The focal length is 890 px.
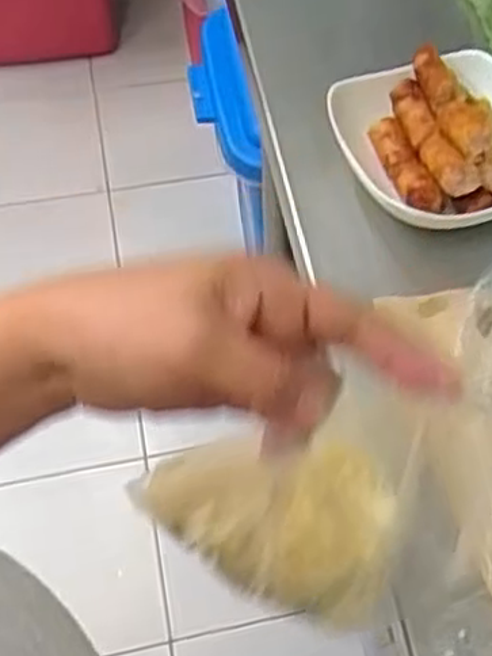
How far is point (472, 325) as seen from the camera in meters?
0.551

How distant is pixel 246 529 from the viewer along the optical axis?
1.355 ft

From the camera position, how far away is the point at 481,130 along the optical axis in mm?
569

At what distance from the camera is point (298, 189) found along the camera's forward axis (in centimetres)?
96.9

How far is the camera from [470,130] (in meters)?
0.572

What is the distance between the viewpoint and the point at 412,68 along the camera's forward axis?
63.3cm

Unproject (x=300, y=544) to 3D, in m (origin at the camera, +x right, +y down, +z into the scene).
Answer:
(0.025, 0.097, 0.400)

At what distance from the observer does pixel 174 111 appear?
73.62 inches

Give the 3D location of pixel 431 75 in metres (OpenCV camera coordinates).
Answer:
(0.131, -0.178, 0.613)

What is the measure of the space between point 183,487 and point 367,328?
0.530ft

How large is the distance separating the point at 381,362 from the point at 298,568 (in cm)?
11.7

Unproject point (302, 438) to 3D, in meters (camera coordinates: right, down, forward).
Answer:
(0.022, 0.043, 0.342)

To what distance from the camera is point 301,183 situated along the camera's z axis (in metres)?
0.968

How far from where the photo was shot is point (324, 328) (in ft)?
1.128
